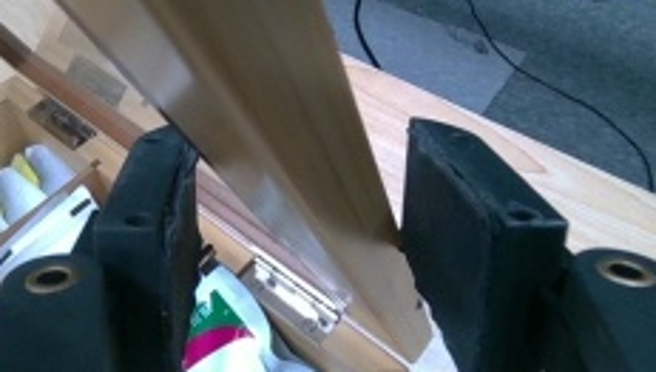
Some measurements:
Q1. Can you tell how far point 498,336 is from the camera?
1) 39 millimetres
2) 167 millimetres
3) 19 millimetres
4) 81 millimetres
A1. 4

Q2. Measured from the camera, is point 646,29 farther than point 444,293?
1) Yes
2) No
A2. 1

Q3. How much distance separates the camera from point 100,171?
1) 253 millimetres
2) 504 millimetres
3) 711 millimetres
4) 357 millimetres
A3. 1

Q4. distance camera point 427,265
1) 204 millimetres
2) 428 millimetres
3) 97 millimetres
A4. 3

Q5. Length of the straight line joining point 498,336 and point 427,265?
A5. 19 millimetres

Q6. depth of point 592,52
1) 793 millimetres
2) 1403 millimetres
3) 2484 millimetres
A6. 2

